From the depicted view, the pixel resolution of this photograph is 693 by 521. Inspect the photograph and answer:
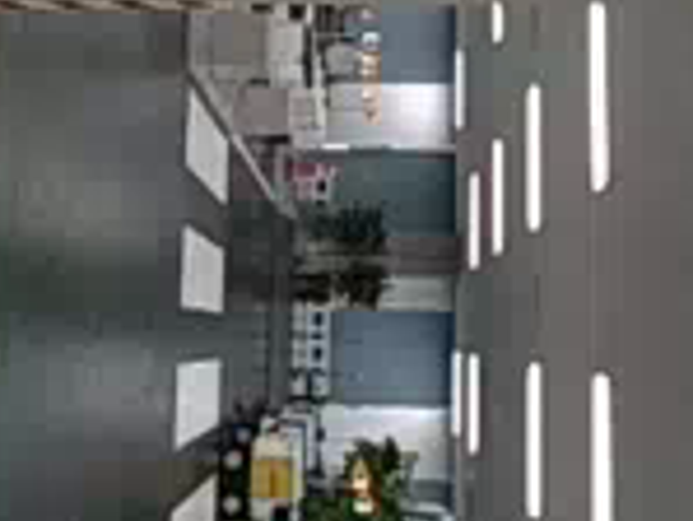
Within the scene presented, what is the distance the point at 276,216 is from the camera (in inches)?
486.79

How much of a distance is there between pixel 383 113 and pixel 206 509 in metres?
6.728

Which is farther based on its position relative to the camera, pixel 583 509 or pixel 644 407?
pixel 583 509

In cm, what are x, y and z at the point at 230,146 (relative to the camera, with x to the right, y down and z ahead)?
(-103.0, -100.1, 875.3)

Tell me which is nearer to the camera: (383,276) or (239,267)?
(239,267)

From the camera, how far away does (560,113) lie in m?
7.857

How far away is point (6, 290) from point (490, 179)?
8.495m

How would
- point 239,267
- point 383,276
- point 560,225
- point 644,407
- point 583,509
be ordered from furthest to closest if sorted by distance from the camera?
1. point 383,276
2. point 239,267
3. point 560,225
4. point 583,509
5. point 644,407

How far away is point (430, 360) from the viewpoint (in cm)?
1386.4

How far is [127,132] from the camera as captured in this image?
16.869ft

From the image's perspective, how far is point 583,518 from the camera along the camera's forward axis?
6.869m

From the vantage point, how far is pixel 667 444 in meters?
5.085

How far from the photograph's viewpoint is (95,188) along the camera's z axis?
4561mm

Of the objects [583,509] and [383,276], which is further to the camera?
[383,276]

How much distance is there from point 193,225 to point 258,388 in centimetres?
436.3

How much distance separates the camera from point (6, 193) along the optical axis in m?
3.426

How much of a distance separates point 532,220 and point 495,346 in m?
2.384

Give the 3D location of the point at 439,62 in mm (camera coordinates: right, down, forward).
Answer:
(1177, -2563, 13052)

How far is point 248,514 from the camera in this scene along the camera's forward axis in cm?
864.4

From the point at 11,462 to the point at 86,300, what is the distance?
1.038 meters

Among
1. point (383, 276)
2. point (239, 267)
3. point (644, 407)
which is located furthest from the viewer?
point (383, 276)

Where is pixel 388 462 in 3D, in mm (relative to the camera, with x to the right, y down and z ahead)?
(393, 2016, 10341)

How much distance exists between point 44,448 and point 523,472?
5.924 metres
